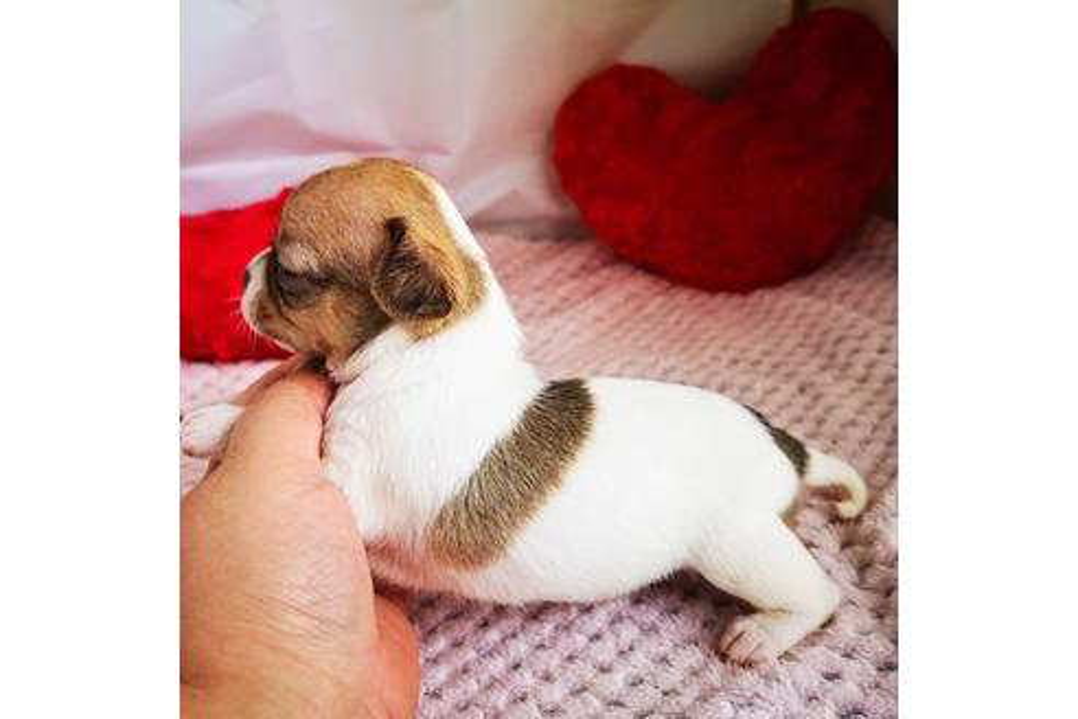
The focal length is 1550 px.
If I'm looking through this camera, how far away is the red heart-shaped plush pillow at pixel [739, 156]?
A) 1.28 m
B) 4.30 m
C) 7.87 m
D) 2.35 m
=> A)
